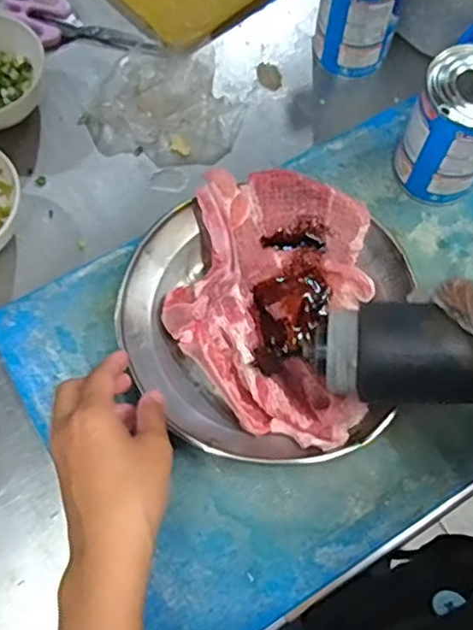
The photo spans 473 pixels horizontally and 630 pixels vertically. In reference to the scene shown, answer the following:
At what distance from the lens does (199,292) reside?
48.8 cm

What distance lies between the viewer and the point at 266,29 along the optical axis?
0.63 m

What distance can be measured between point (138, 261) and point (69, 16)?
0.28 metres

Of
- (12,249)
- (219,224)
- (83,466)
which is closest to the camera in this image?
(83,466)

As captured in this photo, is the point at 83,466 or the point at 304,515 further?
the point at 304,515

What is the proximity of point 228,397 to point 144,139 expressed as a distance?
0.26 meters

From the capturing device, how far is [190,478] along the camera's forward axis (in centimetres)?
47.1

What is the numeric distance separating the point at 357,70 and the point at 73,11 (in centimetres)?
27.8

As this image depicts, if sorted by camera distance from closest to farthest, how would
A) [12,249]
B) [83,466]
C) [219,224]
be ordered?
[83,466]
[219,224]
[12,249]

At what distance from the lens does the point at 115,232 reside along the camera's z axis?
55.9cm

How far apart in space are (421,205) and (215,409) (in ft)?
0.80

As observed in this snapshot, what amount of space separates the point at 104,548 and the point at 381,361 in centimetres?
19.1

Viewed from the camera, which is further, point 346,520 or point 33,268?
point 33,268

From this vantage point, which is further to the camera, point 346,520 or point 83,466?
point 346,520

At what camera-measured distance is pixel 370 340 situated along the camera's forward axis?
397 millimetres

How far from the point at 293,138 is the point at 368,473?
302mm

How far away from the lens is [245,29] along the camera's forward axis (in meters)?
0.63

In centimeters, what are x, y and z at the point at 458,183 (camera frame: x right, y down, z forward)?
(17.9, -10.6, 51.0)

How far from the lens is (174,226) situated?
0.51m

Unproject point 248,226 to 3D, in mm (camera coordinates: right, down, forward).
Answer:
(10, -72, 522)

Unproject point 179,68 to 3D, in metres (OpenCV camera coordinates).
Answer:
(-0.054, -0.231, 0.601)

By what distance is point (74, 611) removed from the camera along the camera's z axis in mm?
330

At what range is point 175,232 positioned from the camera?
0.51 m
